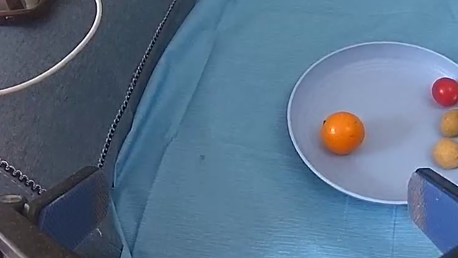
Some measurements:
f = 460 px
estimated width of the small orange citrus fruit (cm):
3.8
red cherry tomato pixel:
(446, 91)
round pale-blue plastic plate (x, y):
(318, 93)
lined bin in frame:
0.
